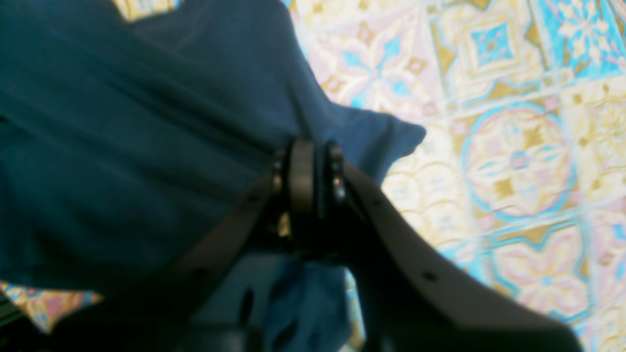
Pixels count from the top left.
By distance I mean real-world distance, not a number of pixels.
Let me check the distance from the spot at (304,212) to the spot at (363,30). Reply in plain English.
Roughly 16.2 cm.

Let me check the distance from the spot at (143,172) to the spot at (559,153). Reply in plain English.
Roughly 29.0 cm.

Let me check the distance from the spot at (337,279) to the spot at (27,32). Reply in plain English.
Roughly 24.1 cm.

